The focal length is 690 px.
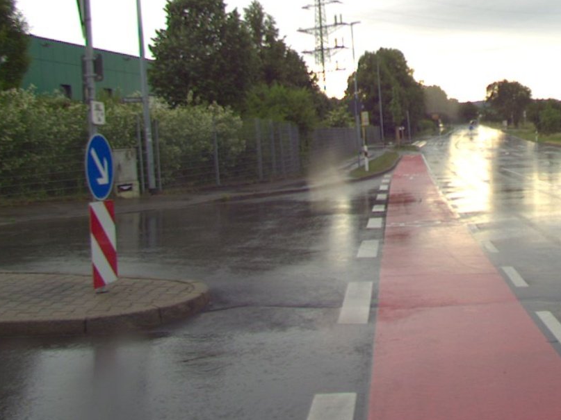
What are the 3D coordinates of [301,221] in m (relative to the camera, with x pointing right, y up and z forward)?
(1.01, -0.46, 31.80)

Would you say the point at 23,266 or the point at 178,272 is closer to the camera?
the point at 23,266

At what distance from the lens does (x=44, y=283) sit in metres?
18.7

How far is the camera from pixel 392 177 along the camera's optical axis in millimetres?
28697

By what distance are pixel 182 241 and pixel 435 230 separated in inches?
451

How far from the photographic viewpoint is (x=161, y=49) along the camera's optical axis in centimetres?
2737

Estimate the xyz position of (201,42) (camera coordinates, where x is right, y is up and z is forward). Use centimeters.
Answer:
(-290, 620, 2672)

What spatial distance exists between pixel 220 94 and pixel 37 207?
36.2ft

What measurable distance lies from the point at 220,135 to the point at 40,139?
5.39 metres

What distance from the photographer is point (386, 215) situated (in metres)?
14.1

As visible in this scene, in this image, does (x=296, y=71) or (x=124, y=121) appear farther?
(x=296, y=71)

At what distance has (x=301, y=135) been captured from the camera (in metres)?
31.7

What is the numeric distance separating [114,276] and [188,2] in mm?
12455

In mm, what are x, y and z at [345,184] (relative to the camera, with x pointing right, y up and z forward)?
(2199, 846, 23377)

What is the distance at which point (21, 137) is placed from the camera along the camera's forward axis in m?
18.0

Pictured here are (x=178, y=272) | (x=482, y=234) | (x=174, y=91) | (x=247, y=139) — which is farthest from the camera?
(x=174, y=91)

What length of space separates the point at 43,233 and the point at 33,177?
1.43m

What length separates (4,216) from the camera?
55.2ft

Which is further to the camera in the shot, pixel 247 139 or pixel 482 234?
pixel 247 139

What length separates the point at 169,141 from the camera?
70.5 feet

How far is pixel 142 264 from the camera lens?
19747 mm

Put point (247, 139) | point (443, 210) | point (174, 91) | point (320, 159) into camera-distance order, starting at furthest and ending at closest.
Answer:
point (320, 159) → point (174, 91) → point (247, 139) → point (443, 210)

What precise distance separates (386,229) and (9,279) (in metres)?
10.4
